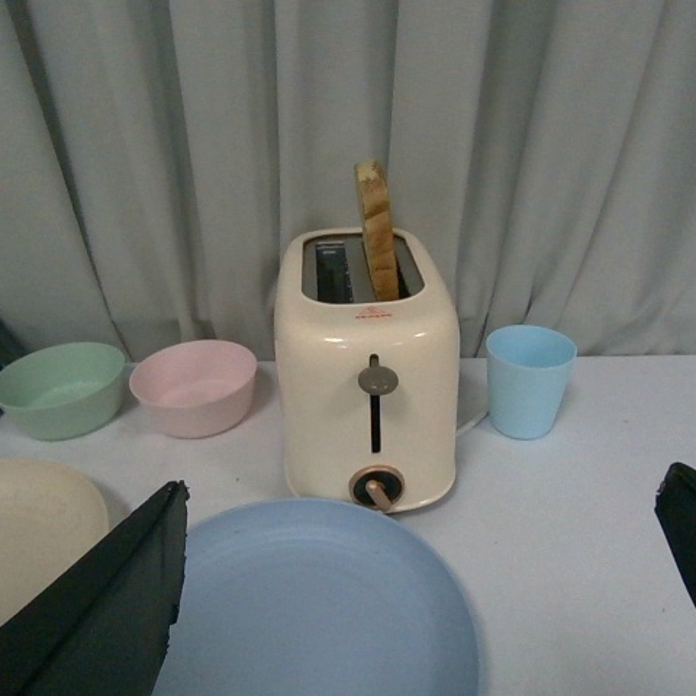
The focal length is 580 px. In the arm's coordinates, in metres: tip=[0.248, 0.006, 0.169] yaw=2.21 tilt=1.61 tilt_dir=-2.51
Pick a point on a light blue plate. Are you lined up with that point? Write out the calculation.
Light blue plate: at (315, 603)
Spot straight below the gripper: below the image
Error right in the image ≈ -0.039 m
Error up in the image ≈ 0.174 m
Image right, in the arm's axes = (cos(yaw), sin(yaw)) = (cos(2.21), sin(2.21)) = (-0.597, 0.803)
Image up, in the arm's axes = (-sin(yaw), cos(yaw)) = (-0.803, -0.597)
Move = error right * image right + error up * image up = -0.039 * (-0.597, 0.803) + 0.174 * (-0.803, -0.597) = (-0.116, -0.135) m
New position = tip + move = (0.248, 0.006) + (-0.116, -0.135) = (0.132, -0.129) m
Distance to move = sqrt((-0.116)^2 + (-0.135)^2) = 0.178 m
Lined up (within 0.02 m)? 0.178 >= 0.02, so no
